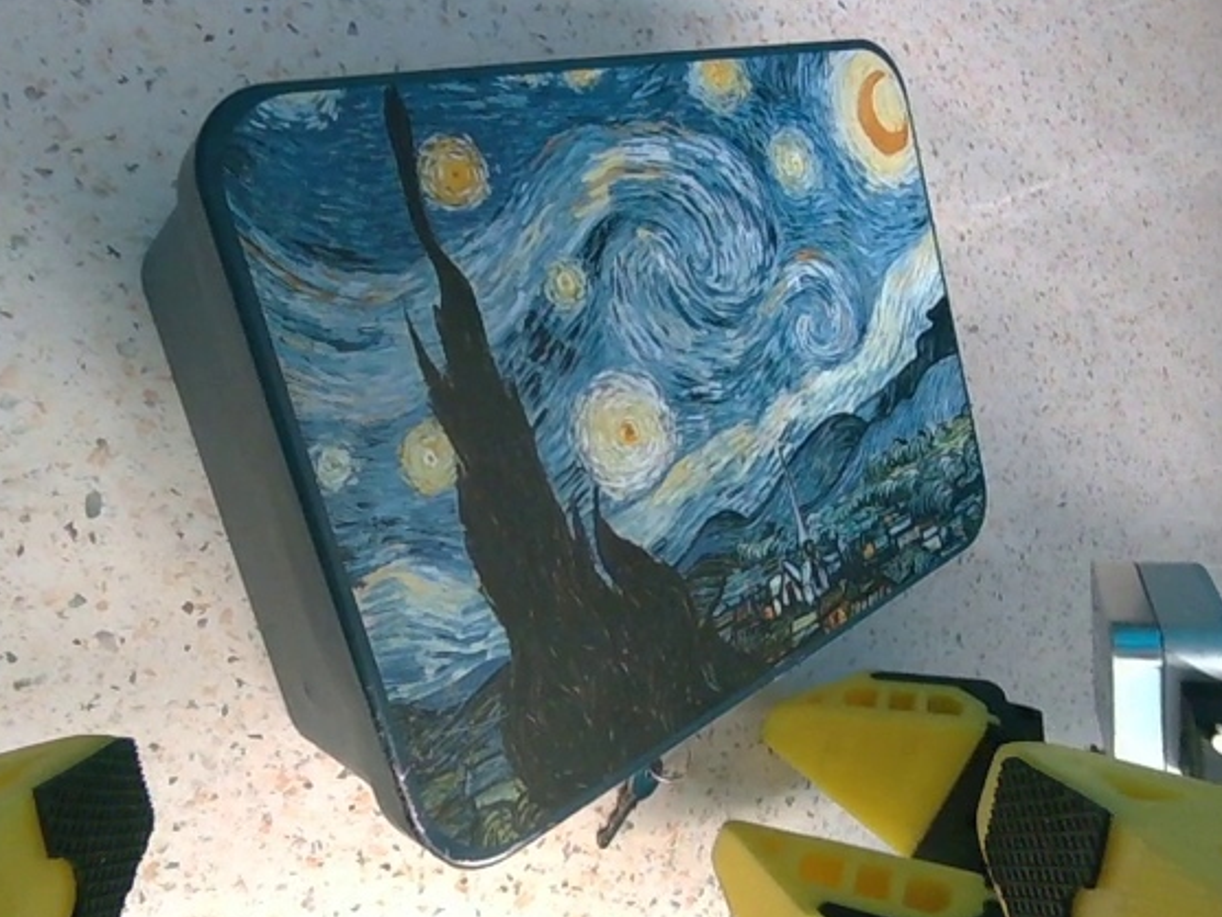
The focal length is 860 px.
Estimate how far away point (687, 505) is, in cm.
16.7
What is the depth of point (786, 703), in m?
0.270
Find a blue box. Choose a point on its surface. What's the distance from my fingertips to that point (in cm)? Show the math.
Where the fingertips would meet: at (557, 784), depth ≈ 9.3 cm
Blue box: at (613, 385), depth ≈ 15.8 cm
Forward = object depth - fingertip depth = 15.8 - 9.3 = 6.5 cm
Right of the fingertips ≈ 1.1 cm
Down from the fingertips ≈ -5.0 cm
Distance = √(forward² + right² + down²) = √(6.5² + 1.1² + (-5.0)²) = 8.3 cm
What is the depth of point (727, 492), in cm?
17.3
